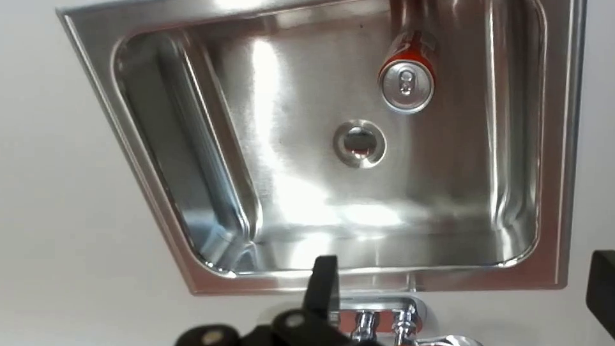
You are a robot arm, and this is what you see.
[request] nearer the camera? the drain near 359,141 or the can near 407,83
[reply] can
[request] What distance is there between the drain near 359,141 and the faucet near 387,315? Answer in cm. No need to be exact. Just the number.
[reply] 22
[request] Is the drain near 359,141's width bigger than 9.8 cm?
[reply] No.
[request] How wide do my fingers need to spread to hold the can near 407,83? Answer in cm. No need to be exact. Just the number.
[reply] 5
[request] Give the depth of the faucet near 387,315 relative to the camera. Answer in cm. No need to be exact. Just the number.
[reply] 59
